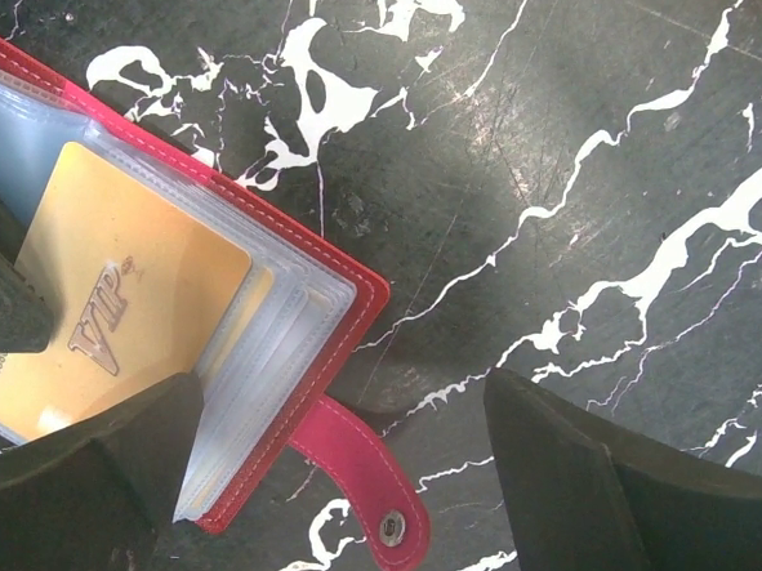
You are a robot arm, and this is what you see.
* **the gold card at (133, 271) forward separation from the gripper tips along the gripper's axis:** 0.7 in.
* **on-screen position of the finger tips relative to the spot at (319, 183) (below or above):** Below.
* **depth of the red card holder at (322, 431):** 6.7 in.
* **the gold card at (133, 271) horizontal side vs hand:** Left.
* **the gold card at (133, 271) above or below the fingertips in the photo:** Above.
